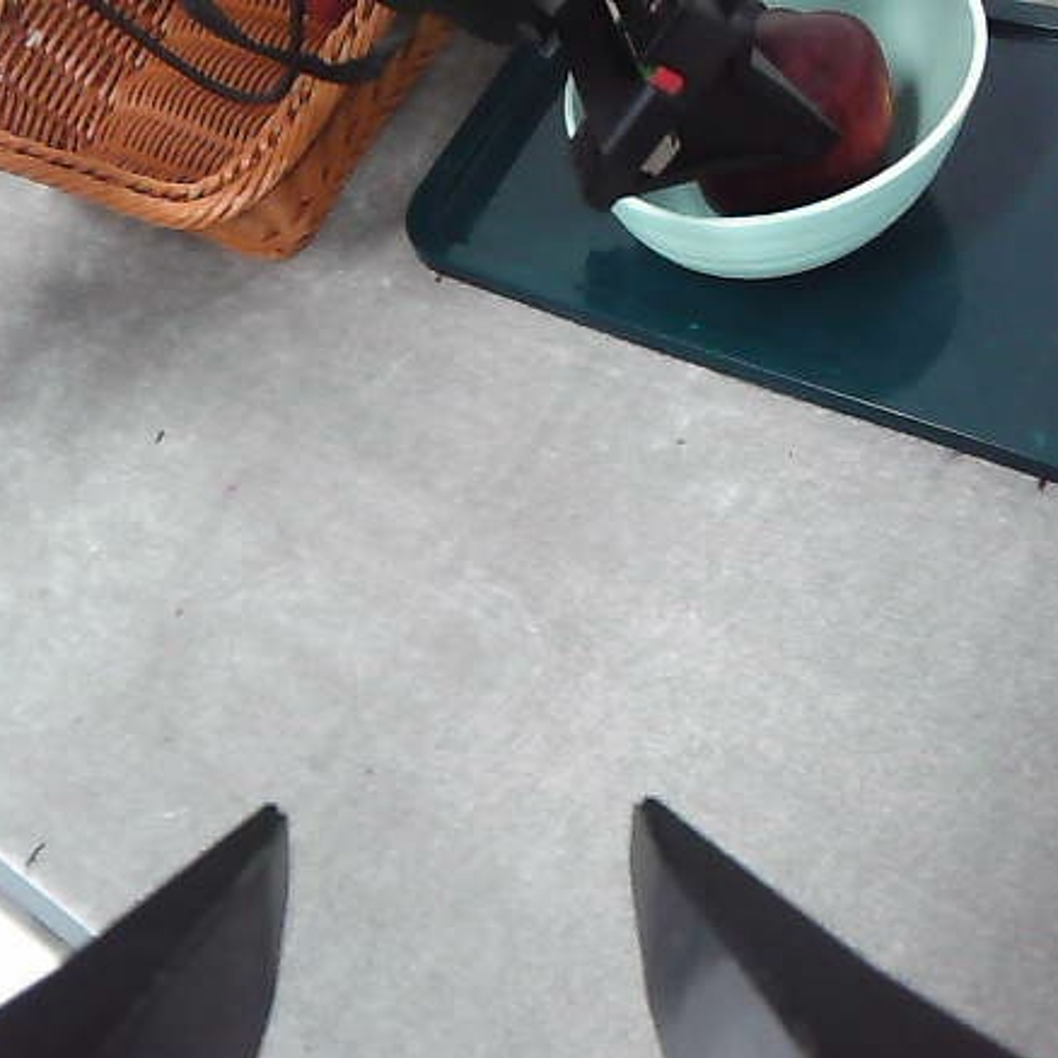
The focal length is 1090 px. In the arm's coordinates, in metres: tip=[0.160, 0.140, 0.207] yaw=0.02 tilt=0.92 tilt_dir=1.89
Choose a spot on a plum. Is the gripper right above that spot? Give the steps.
Plum: at (820, 73)
Spot straight below the gripper: (710, 1021)
Error right in the image ≈ 0.066 m
Error up in the image ≈ 0.244 m
Image right, in the arm's axes = (cos(yaw), sin(yaw)) = (cos(0.02), sin(0.02)) = (1.000, 0.020)
Image up, in the arm's axes = (-sin(yaw), cos(yaw)) = (-0.020, 1.000)
Move = error right × image right + error up × image up = 0.066 × (1.000, 0.020) + 0.244 × (-0.020, 1.000) = (0.061, 0.245) m
Goal = tip + move = (0.160, 0.140) + (0.061, 0.245) = (0.221, 0.385) m
Length of the move = √(0.061² + 0.245²) = 0.252 m
Lined up (within 0.02 m)? 0.252 ≥ 0.02, so no
